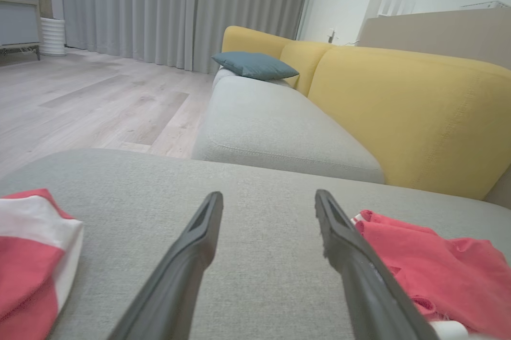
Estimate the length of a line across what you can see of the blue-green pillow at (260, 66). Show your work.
Real size ≈ 65.8 cm
Opposite edges: (212, 56), (298, 74)
Apparent size = √((298 - 212)² + (74 - 56)²) = 88 px
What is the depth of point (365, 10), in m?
1.611
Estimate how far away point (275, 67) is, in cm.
163.8
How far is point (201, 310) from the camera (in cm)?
19.0
